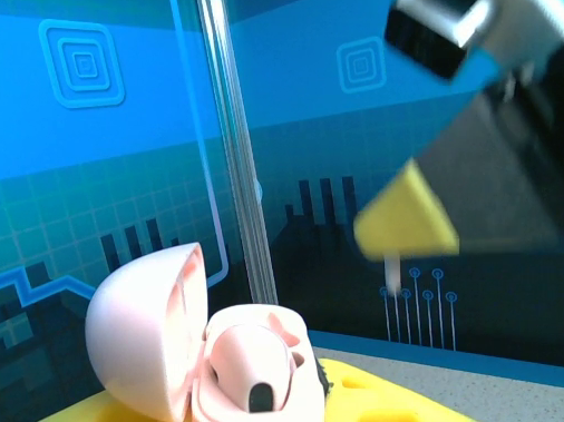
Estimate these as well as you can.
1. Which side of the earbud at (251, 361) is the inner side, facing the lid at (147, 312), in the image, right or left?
left
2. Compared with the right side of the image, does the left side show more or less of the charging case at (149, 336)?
more
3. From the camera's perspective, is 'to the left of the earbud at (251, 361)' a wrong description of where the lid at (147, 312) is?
no
